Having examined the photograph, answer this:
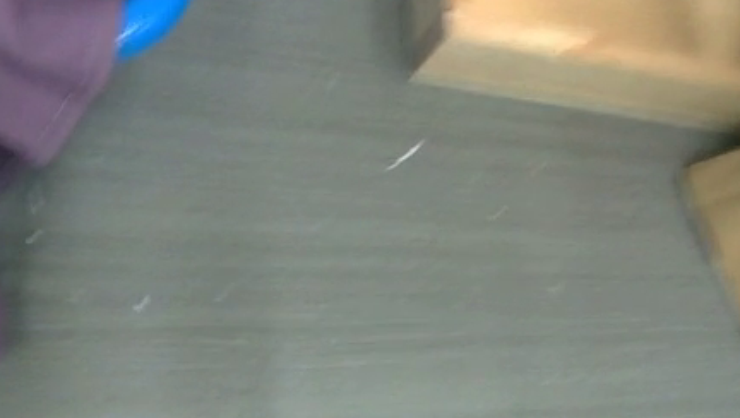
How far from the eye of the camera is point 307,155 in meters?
0.35

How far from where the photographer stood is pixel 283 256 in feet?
1.10

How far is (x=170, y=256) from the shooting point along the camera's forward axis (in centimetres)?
32.0

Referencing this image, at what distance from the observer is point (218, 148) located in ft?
1.12

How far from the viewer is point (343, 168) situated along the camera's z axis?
0.36 metres

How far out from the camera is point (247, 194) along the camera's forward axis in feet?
1.11

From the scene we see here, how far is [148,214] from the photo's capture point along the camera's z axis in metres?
0.32
